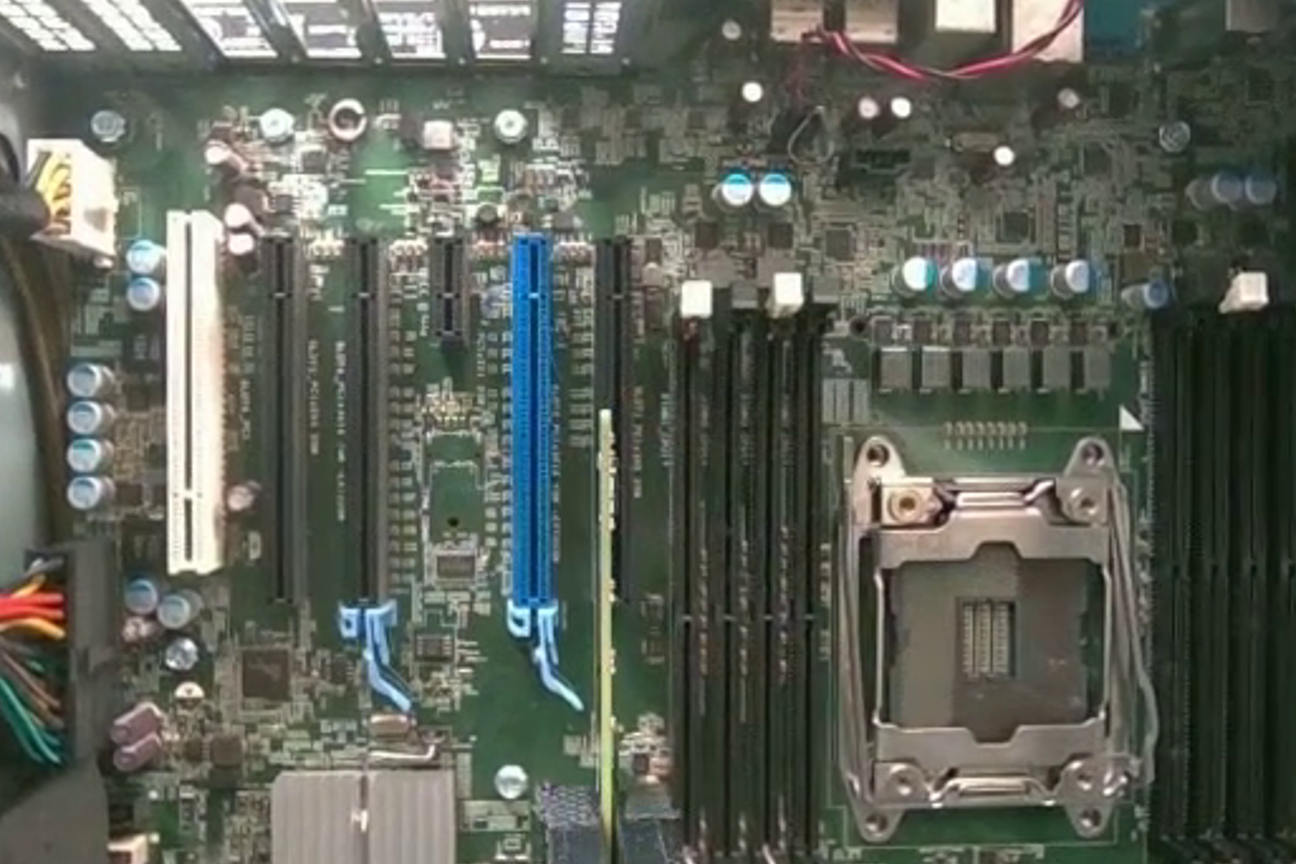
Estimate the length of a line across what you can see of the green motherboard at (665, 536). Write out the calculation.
Real size ≈ 26.5 cm
Edge pixels: (120, 536), (1158, 536)
Size in pixels = 1158 − 120 = 1038 px
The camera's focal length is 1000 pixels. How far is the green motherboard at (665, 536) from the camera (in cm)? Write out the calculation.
Distance = focal length × real size / size in pixels = 1000 × 26.5 / 1038 = 25.5 cm
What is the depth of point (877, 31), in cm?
23.7
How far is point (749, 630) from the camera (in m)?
0.252
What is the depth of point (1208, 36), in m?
0.241
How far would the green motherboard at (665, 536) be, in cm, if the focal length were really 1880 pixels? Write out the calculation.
Distance = focal length × real size / size in pixels = 1880 × 26.5 / 1038 = 48.0 cm
